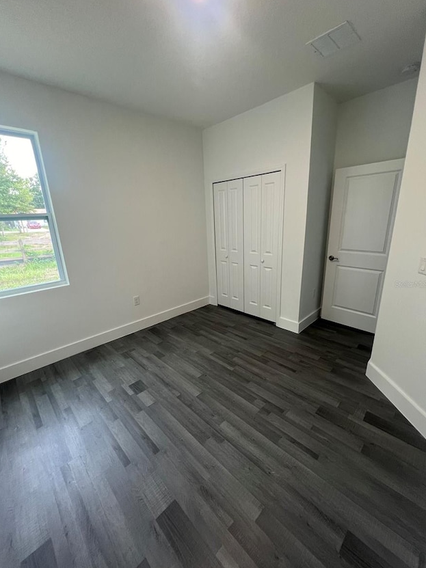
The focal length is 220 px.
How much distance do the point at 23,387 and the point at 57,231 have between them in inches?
62.4

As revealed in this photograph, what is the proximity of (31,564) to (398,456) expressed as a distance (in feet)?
6.73

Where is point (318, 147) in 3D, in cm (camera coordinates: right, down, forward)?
(118, -154, 251)

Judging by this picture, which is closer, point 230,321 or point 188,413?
point 188,413

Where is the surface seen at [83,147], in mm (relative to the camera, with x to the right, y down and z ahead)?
(-1399, -1472, 2370)

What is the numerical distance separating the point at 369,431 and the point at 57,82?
3916mm

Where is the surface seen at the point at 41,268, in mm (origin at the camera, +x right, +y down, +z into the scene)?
(-1839, -169, 2354)

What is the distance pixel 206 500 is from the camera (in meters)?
1.22

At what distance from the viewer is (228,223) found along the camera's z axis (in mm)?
3415

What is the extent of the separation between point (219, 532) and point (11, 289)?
8.54ft

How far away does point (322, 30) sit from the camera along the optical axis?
5.21ft

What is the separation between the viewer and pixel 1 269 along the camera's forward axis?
6.97 feet

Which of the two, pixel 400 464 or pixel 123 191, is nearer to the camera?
pixel 400 464

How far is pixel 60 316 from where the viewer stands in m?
2.49

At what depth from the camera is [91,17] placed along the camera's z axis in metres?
1.41

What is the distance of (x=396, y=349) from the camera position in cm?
178

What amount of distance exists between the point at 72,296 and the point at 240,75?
2.84 meters

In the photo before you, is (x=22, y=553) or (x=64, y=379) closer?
(x=22, y=553)

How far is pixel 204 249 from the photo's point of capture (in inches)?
150

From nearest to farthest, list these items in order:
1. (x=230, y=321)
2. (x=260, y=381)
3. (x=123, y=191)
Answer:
(x=260, y=381) → (x=123, y=191) → (x=230, y=321)

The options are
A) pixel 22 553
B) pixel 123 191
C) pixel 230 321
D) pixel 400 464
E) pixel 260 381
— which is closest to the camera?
pixel 22 553

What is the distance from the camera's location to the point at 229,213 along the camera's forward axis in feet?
11.0

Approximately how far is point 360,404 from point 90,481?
1983 millimetres
